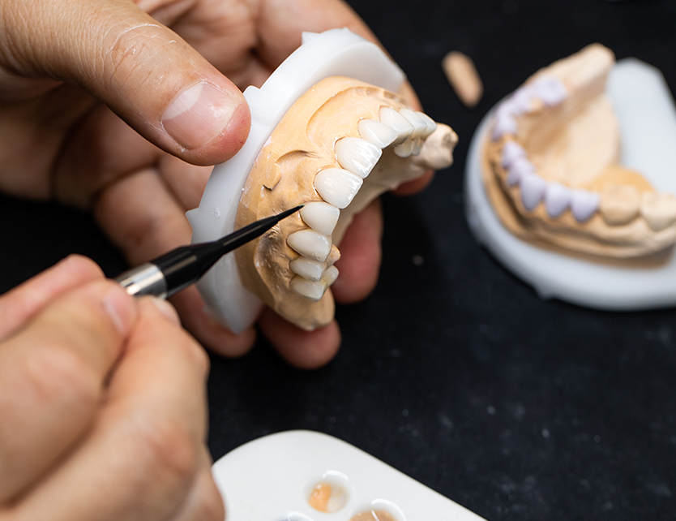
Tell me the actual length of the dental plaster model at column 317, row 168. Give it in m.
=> 0.062 meters.
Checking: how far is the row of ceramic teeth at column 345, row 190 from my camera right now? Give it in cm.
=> 15.9 centimeters.
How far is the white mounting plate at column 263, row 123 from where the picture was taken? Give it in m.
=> 0.161 meters.
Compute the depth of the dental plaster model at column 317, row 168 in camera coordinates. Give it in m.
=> 0.161 meters.
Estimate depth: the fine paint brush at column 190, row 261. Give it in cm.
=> 14.5 centimeters.
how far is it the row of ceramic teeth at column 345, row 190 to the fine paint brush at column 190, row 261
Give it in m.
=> 0.033 meters.
